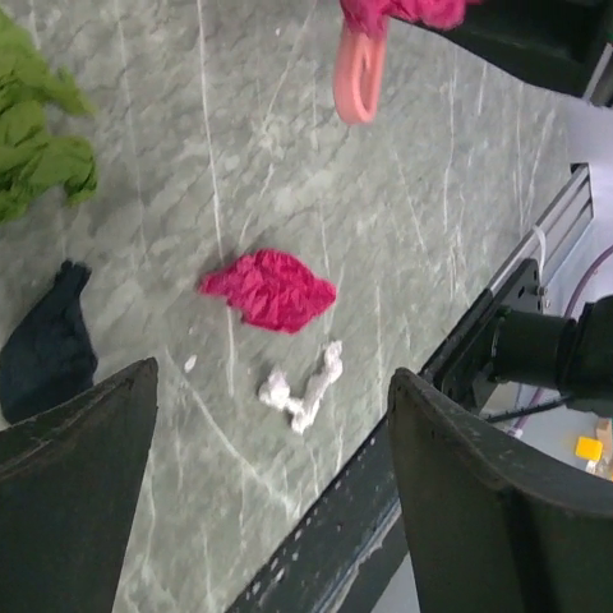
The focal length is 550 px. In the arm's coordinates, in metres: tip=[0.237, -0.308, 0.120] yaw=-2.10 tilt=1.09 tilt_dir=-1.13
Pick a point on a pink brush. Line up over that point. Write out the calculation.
Pink brush: pixel (360, 56)
Spot straight below the gripper: (85, 339)
Error right in the image ≈ 0.039 m
Error up in the image ≈ 0.096 m
Image right, in the arm's axes = (cos(yaw), sin(yaw)) = (cos(-2.10), sin(-2.10)) = (-0.505, -0.863)
Image up, in the arm's axes = (-sin(yaw), cos(yaw)) = (0.863, -0.505)
Move = error right · image right + error up · image up = 0.039 · (-0.505, -0.863) + 0.096 · (0.863, -0.505) = (0.063, -0.082) m
Target = tip + move = (0.237, -0.308) + (0.063, -0.082) = (0.300, -0.390) m
Length of the move = √(0.063² + (-0.082)²) = 0.103 m
Lined up before moving (within 0.02 m)? 0.103 ≥ 0.02, so no
